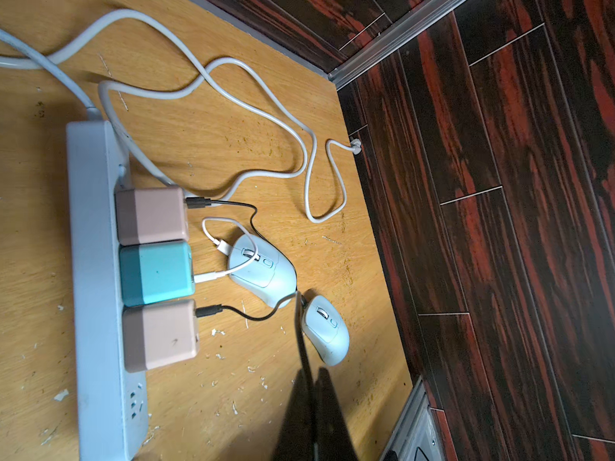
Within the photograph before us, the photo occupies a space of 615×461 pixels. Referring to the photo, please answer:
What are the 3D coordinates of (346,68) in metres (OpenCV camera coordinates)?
(0.092, -0.354, 0.610)

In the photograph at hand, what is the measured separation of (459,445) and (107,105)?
33.59 inches

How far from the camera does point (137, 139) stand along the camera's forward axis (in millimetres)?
253

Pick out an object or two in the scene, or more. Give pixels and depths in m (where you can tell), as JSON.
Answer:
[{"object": "teal charger", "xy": [155, 273], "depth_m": 0.185}, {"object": "thin black cable", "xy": [248, 316]}, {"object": "grey power strip", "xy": [93, 239], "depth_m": 0.174}, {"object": "pink charger", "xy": [161, 335], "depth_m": 0.180}]

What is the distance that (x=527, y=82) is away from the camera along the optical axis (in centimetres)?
45.2

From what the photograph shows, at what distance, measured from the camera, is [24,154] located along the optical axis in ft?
0.624

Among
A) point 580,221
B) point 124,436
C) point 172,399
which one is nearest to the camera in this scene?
point 124,436

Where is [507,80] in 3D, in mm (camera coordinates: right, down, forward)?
(359, -252, 467)

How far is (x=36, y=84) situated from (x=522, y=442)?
34.81 inches

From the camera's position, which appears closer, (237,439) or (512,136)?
(237,439)

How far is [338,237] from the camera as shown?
0.495 m

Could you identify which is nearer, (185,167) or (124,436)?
(124,436)

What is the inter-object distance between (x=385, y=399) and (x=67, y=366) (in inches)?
19.87

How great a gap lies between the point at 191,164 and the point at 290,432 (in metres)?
0.286

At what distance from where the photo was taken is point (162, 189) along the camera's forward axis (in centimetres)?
20.0

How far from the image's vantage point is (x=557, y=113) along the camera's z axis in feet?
1.426

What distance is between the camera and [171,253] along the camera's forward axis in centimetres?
19.3

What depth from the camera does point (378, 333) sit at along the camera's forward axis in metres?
0.536
